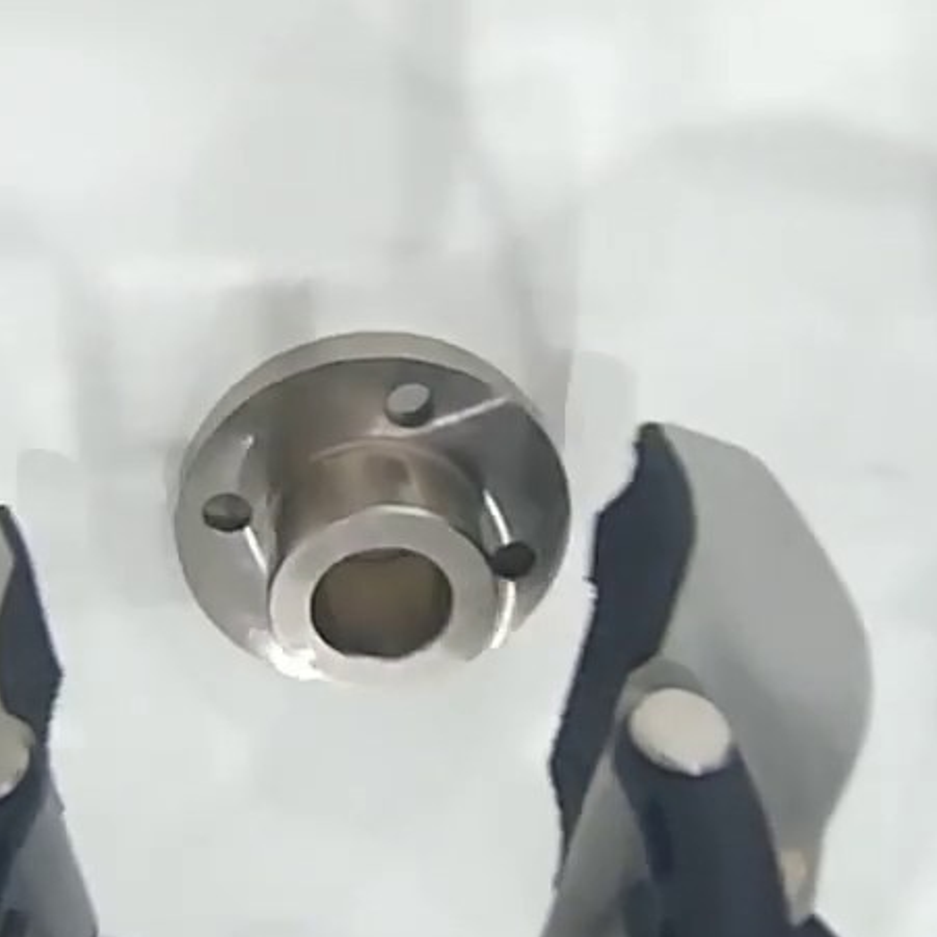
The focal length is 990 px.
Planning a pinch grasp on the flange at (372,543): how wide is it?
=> 0.054 metres or so.
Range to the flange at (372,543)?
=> It's 0.125 metres away.
